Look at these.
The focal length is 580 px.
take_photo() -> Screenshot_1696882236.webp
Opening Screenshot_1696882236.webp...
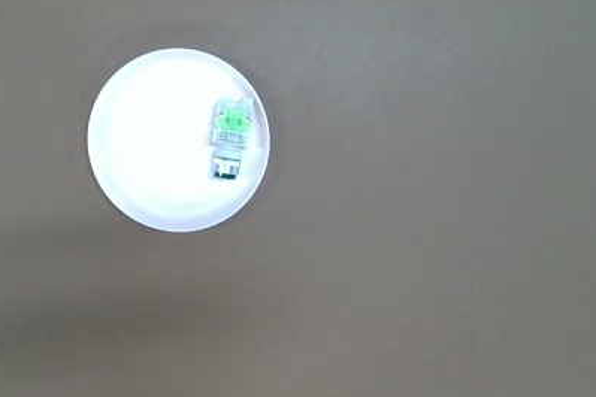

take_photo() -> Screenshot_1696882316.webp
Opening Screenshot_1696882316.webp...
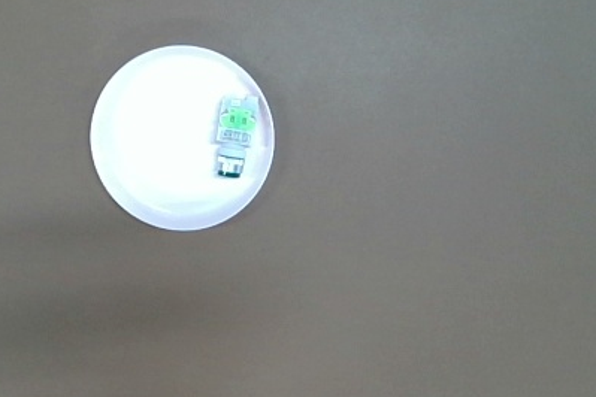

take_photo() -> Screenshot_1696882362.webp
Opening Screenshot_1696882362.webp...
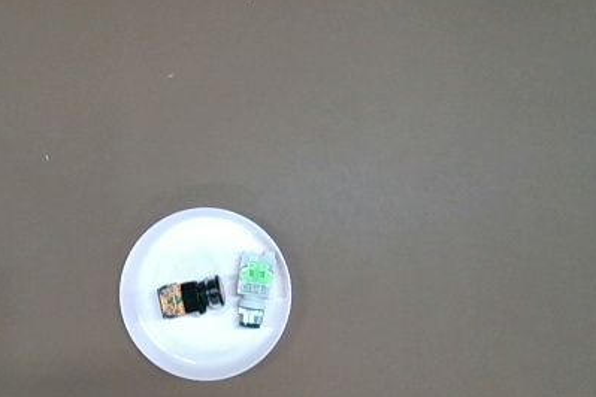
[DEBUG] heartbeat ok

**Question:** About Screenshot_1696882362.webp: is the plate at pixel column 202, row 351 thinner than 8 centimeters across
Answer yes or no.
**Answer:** no

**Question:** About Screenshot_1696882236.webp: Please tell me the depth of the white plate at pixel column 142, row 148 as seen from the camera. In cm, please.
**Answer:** approximately 59.8 centimeters

